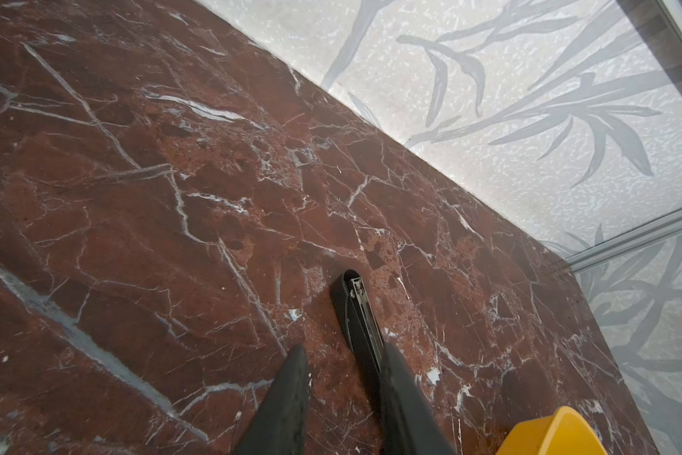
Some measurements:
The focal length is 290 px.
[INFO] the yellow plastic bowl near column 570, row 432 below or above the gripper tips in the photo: below
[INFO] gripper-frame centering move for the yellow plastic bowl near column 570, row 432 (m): right by 0.255; down by 0.279
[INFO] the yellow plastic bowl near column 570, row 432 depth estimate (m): 0.324
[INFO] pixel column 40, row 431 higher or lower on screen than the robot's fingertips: lower
